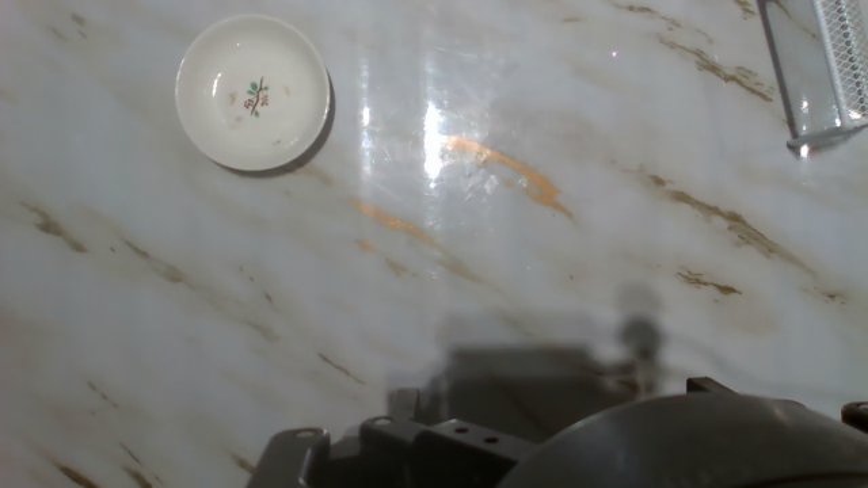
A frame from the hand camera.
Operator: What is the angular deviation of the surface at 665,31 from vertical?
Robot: about 90 degrees
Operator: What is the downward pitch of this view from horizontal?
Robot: about 88 degrees
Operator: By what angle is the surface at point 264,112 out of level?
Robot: about 1 degree
